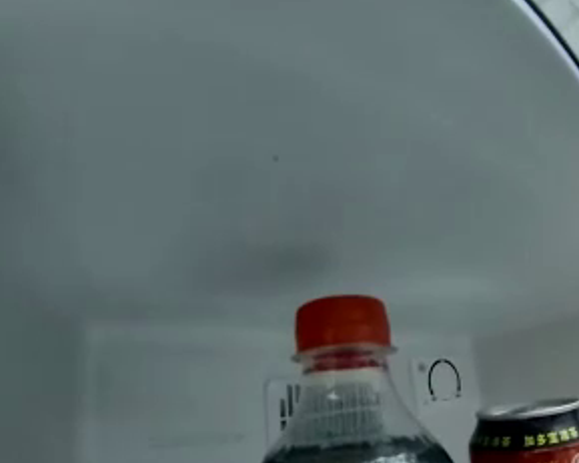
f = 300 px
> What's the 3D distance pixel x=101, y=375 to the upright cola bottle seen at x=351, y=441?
15.0 centimeters
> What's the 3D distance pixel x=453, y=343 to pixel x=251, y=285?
22.1 centimeters
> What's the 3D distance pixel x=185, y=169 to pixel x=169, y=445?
16.1 centimeters
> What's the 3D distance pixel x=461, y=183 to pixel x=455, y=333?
21.3 centimeters
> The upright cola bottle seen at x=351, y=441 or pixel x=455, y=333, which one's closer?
The upright cola bottle seen at x=351, y=441
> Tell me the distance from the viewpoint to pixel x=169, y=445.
14.6 centimeters
